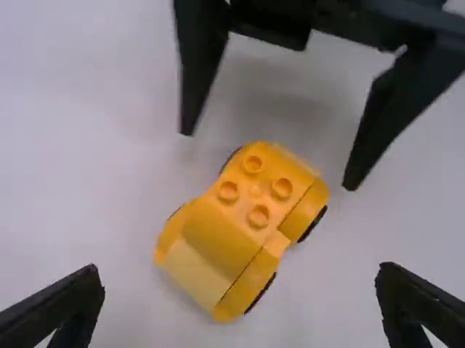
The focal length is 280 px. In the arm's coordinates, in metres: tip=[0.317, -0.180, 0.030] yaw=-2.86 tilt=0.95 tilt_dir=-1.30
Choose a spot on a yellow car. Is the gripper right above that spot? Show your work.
Yellow car: pixel (240, 225)
Spot straight below the gripper: (239, 289)
Offset right in the image ≈ 0.001 m
Offset up in the image ≈ 0.024 m
Image right, in the arm's axes = (cos(yaw), sin(yaw)) = (cos(-2.86), sin(-2.86)) = (-0.961, -0.278)
Image up, in the arm's axes = (-sin(yaw), cos(yaw)) = (0.278, -0.961)
Move = offset right × image right + offset up × image up = 0.001 × (-0.961, -0.278) + 0.024 × (0.278, -0.961) = (0.006, -0.023) m
Goal = tip + move = (0.317, -0.180) + (0.006, -0.023) = (0.323, -0.203) m
Distance to move = √(0.006² + (-0.023)²) = 0.024 m
Lined up (within 0.02 m)? 0.024 ≥ 0.02, so no
